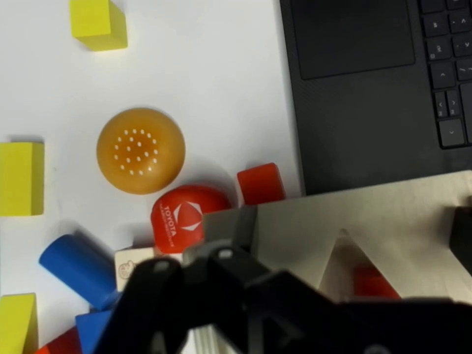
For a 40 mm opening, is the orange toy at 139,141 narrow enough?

no

